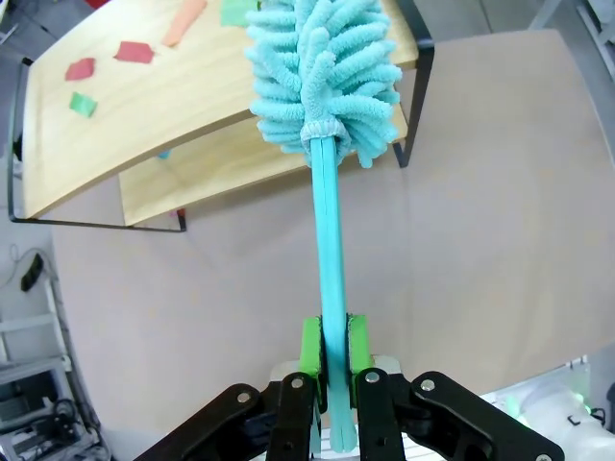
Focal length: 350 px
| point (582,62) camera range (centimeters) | 113 |
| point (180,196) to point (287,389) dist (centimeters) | 39 |
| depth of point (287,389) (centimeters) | 10 |
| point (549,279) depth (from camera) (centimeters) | 48 |
